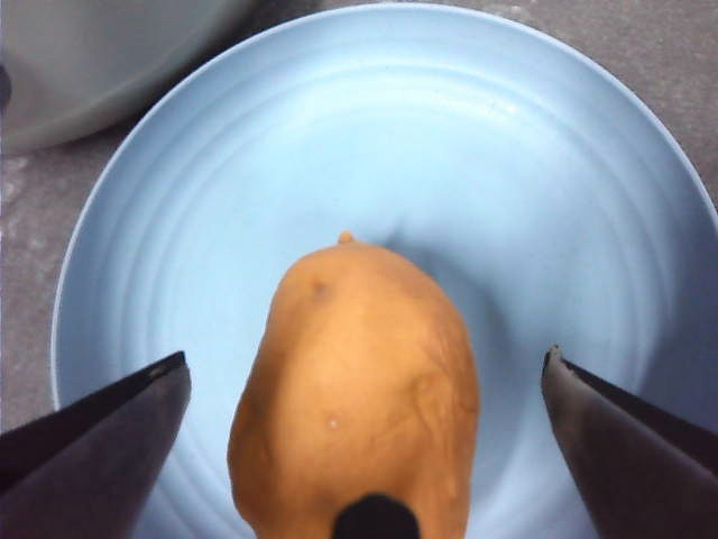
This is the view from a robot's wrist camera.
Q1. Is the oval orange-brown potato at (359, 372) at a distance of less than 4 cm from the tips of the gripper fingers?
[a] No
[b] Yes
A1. [b]

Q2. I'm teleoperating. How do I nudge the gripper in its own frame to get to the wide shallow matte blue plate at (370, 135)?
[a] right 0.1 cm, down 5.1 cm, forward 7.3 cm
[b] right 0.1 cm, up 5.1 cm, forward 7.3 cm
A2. [b]

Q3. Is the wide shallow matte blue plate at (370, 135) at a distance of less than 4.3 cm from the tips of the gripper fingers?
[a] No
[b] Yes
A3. [a]

